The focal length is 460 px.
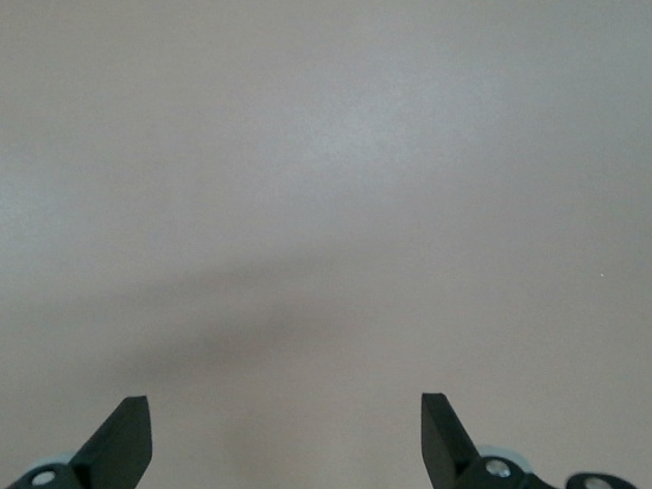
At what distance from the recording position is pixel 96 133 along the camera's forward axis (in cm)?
61.6

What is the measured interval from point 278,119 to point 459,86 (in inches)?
9.77

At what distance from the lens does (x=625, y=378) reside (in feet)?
2.216

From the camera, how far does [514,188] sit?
2.091 ft

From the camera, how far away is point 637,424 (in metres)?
0.685

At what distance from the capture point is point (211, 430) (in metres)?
0.673

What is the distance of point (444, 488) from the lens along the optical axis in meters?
0.119

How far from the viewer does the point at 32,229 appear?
63.0 centimetres

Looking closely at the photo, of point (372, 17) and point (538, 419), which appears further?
point (538, 419)

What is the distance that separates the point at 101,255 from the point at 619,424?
2.589 feet

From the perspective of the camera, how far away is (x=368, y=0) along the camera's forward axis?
1.973ft

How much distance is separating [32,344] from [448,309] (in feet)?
1.962

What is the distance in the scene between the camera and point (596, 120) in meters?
0.627

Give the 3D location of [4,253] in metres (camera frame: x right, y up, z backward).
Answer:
(-0.454, -0.012, -0.633)

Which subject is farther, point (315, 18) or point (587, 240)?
point (587, 240)

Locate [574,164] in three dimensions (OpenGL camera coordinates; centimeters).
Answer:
(34.2, 11.1, -63.4)

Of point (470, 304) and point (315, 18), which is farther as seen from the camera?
point (470, 304)

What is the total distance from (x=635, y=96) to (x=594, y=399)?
432 millimetres

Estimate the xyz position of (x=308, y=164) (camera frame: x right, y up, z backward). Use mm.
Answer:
(-24, 110, -628)

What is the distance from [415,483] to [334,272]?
0.343m

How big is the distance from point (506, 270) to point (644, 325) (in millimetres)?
219
